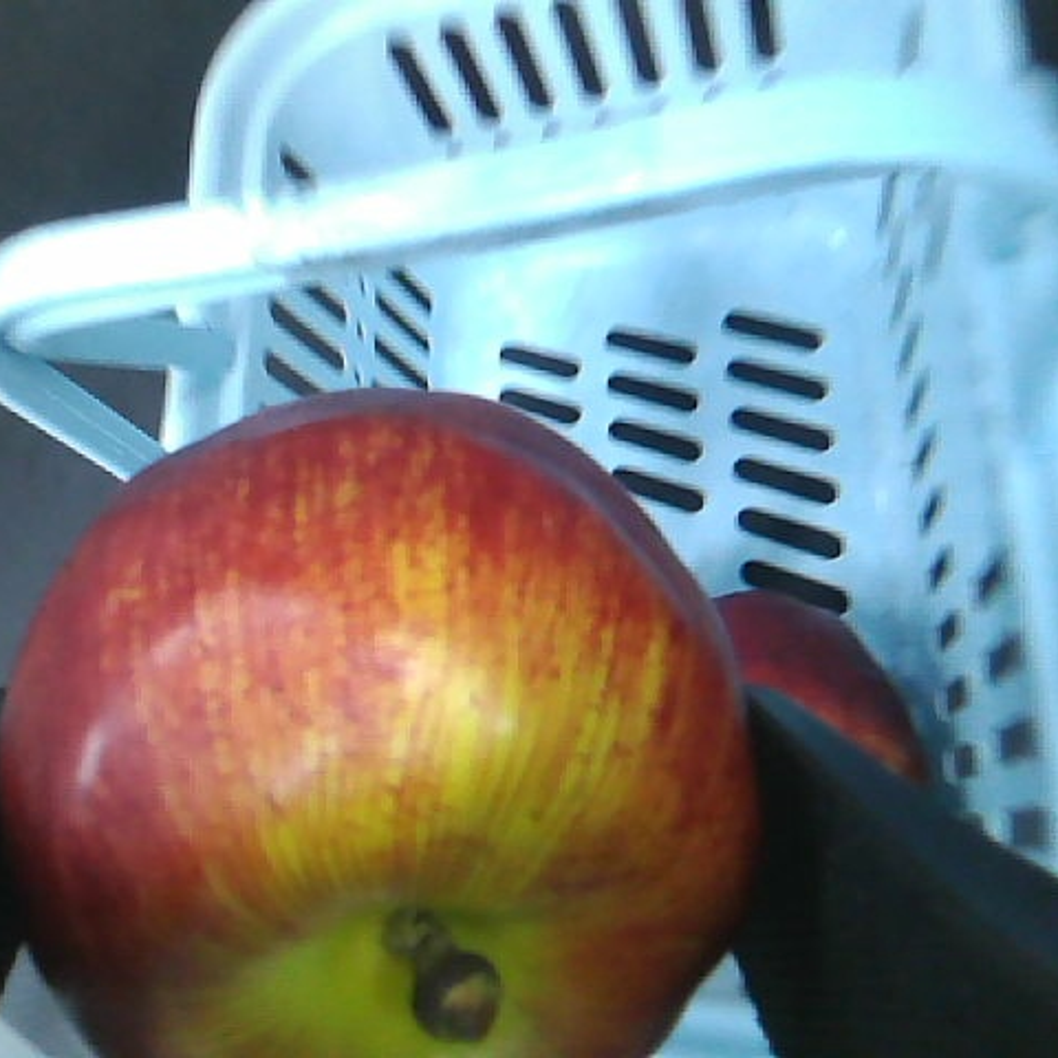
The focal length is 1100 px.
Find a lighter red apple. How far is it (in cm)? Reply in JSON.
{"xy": [373, 666], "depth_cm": 8.5}
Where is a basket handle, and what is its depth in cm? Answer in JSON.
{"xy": [76, 292], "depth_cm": 18.1}
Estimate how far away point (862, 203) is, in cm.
36.7
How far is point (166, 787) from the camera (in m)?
0.09
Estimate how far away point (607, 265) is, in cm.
40.1
